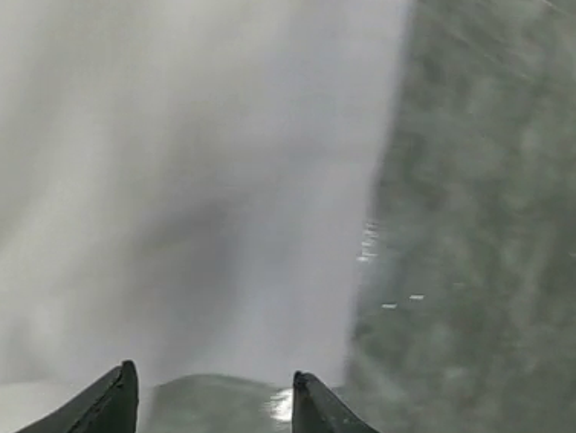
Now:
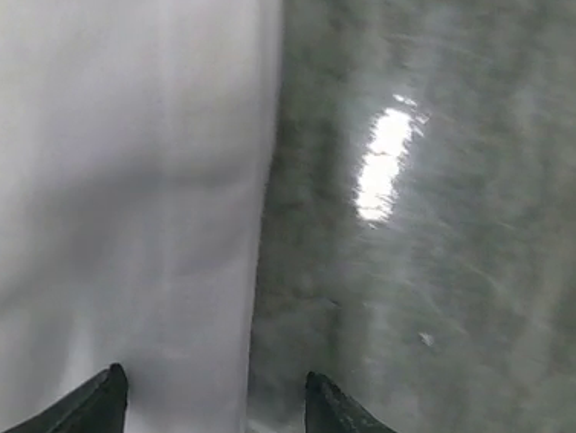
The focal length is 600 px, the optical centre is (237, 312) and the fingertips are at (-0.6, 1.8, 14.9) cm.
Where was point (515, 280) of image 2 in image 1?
[516, 251]
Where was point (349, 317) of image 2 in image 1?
[410, 263]
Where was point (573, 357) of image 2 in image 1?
[549, 310]
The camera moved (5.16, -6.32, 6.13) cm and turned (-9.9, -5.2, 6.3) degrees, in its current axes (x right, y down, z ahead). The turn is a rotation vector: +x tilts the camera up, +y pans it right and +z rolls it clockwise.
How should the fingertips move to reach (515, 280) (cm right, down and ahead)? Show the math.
In image 1: (516, 251)
Lens distortion: small
With the camera's turn undone = (516, 251) rotated by (9.9, 5.2, -6.3) degrees = (583, 101)
Parallax in y = 101 - 280 = -179 px
Pixels from centre = 101 - 312 = -211 px
Depth = (focal length × move down - pixels from centre × move ahead) / parallax = (600 × (-6.32) - (-211) × 6.13) / (-179) = (-3792 - (-1293.43)) / (-179) = -2498.57 / (-179) = 14.0 cm
Right of the camera = (x - centre x) × depth / focal length = (515 - 237) × 14.0 / 600 = 6.5 cm
Down from the camera = (y - centre y) × depth / focal length = (280 - 312) × 14.0 / 600 = -0.7 cm
From the fingertips = (right, down, depth) - fingertips = (6.5, -0.7, 14.0) - (-0.6, 1.8, 14.9) = (7.1, -2.5, -0.9) cm
Is that point where the fingertips would close? no
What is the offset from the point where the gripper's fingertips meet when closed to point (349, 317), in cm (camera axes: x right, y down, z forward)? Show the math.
In image 1: (410, 263)
Lens distortion: small
With the camera's turn undone = (410, 263) rotated by (9.9, 5.2, -6.3) degrees = (465, 130)
Parallax in y = 130 - 317 = -187 px
Pixels from centre = 130 - 312 = -182 px
Depth = (focal length × move down - pixels from centre × move ahead) / parallax = (600 × (-6.32) - (-182) × 6.13) / (-187) = (-3792 - (-1115.66)) / (-187) = -2676.34 / (-187) = 14.3 cm
Right of the camera = (x - centre x) × depth / focal length = (349 - 237) × 14.3 / 600 = 2.7 cm
Down from the camera = (y - centre y) × depth / focal length = (317 - 312) × 14.3 / 600 = 0.1 cm
From the fingertips = (right, down, depth) - fingertips = (2.7, 0.1, 14.3) - (-0.6, 1.8, 14.9) = (3.3, -1.7, -0.6) cm
Is that point where the fingertips would close? maybe
